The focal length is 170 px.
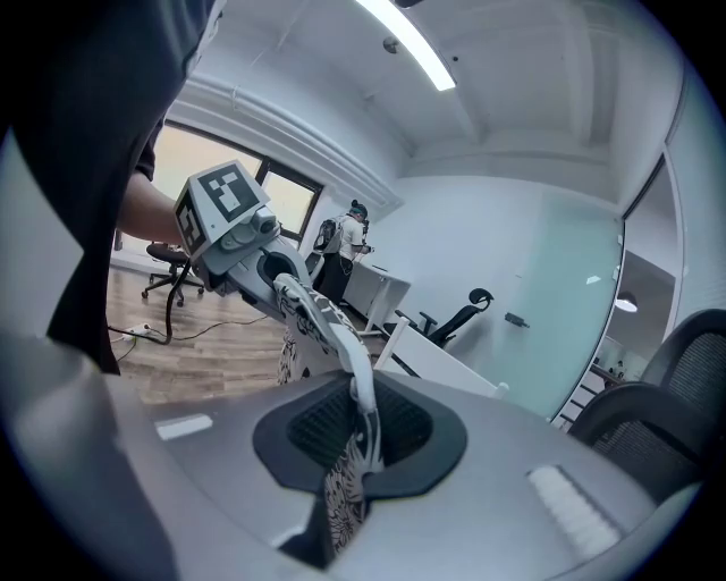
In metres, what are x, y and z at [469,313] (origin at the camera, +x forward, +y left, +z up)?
(1.280, -0.838, -0.207)

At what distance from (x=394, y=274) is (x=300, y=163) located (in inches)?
80.11

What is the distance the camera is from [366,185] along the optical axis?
7.458 feet

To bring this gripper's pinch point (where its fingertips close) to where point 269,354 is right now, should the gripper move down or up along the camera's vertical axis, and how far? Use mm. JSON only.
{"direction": "down", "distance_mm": 490}

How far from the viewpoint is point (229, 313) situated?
57.76 inches

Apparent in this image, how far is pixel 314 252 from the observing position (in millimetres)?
1869

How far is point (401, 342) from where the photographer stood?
533mm

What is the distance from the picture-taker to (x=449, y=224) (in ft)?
6.333

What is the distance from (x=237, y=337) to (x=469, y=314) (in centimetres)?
198.4

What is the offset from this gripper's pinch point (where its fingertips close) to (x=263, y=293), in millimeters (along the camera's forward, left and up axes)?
(62, 104, 48)

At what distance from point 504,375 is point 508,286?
2.802 feet

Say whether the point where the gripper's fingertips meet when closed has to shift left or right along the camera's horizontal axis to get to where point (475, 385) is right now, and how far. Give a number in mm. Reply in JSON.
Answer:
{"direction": "right", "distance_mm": 272}

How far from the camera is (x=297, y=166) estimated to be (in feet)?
6.436

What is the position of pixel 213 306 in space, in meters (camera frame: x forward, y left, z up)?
(1.423, 1.590, -0.191)

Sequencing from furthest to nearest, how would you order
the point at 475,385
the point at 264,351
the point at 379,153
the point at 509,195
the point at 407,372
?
the point at 379,153 → the point at 509,195 → the point at 264,351 → the point at 407,372 → the point at 475,385

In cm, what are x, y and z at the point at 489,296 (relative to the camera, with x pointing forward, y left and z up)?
(121.8, -99.4, -6.6)

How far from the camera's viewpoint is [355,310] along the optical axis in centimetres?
291.6

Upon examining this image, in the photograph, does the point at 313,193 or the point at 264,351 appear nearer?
the point at 264,351

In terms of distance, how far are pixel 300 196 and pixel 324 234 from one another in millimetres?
1021

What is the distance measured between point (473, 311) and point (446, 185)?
1.793 metres

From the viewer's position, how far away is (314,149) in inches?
65.36

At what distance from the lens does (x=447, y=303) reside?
182.9 cm

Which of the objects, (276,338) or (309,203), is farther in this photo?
(309,203)

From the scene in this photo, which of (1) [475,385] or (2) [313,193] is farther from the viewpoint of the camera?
(2) [313,193]

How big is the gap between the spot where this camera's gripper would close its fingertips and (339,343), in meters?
0.020

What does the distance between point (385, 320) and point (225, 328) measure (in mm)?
1906

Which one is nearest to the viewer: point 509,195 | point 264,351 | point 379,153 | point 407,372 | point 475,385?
point 475,385
